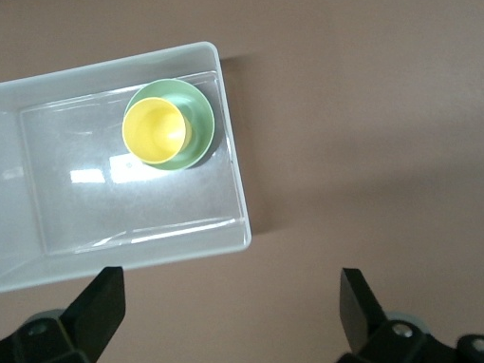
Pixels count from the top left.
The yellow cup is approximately 75 millimeters in width.
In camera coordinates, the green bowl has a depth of 470 millimeters.
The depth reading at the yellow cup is 443 millimeters.
